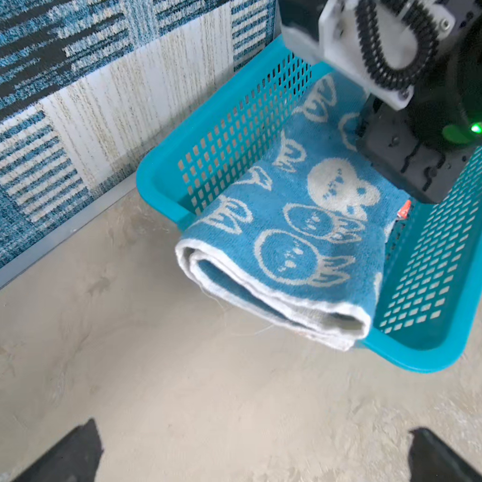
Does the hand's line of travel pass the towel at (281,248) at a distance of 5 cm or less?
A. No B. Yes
B
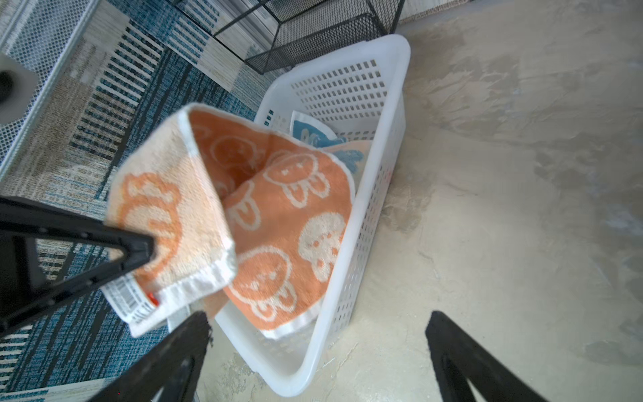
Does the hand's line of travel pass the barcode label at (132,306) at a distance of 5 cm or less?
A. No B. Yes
A
